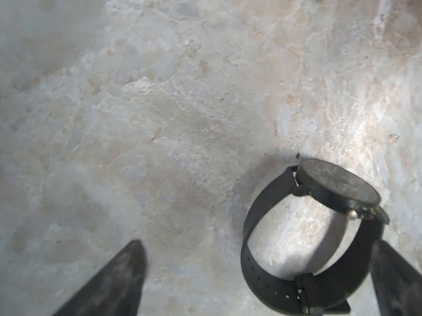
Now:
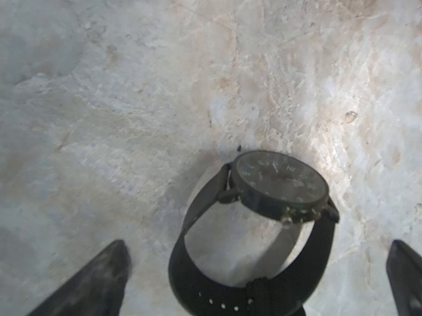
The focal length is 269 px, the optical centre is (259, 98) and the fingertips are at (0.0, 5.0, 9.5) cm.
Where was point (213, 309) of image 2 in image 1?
[269, 294]
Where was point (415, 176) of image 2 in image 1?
out of view
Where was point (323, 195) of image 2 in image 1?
[376, 198]
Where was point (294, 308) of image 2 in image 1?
[341, 299]
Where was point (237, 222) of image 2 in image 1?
[291, 220]
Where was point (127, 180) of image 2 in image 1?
[203, 172]
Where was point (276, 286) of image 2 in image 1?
[323, 280]
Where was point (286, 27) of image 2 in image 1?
[344, 58]
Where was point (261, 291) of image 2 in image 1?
[310, 283]
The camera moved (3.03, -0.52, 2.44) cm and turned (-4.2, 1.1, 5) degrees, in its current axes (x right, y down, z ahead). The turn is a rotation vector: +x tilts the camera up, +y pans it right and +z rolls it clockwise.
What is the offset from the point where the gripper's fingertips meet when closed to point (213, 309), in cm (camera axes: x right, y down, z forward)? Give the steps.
In image 1: (269, 294)
Lens distortion: small
Corrected for the turn = (269, 294) rotated by (4.2, -1.1, -5) degrees = (279, 264)
Parallax in x = 279 - 213 = 66 px
Pixels from centre = 279 - 259 = 20 px
Depth = (focal length * move right - pixels from centre * move ahead) / parallax = (269 * 3.03 - 20 * 2.44) / 66 = (815.07 - 48.8) / 66 = 766.27 / 66 = 11.6 cm
Right of the camera ~ -2.0 cm
Down from the camera ~ 8.5 cm
Offset = (right, down, depth) - fingertips = (-2.0, 8.5, 11.6) - (0.0, 5.0, 9.5) = (-2.0, 3.5, 2.1) cm
Between the fingers? no
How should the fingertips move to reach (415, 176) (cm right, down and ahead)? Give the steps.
In image 1: out of view, so can't triangulate
Depth ~ 14.1 cm
Right of the camera ~ 8.2 cm
Down from the camera ~ 3.8 cm
Offset = (right, down, depth) - fingertips = (8.2, 3.8, 14.1) - (0.0, 5.0, 9.5) = (8.2, -1.2, 4.6) cm
Between the fingers? no
